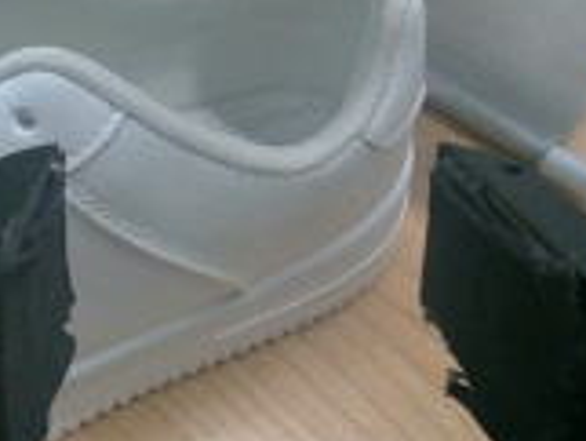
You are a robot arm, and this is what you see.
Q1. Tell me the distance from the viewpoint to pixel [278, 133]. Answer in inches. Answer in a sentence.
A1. Pixel [278, 133] sits about 9.5 inches away.

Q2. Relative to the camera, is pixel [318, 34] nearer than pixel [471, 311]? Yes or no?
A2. no

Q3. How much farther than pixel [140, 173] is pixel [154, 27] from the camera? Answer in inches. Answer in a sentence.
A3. It's 2.2 inches deeper.

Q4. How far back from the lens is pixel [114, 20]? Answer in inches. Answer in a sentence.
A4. It's 7.9 inches away.

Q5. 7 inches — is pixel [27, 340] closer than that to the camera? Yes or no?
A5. yes

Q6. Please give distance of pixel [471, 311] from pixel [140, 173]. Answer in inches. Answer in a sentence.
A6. It comes to 3.2 inches.

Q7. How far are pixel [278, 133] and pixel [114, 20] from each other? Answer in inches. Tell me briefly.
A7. approx 2.5 inches

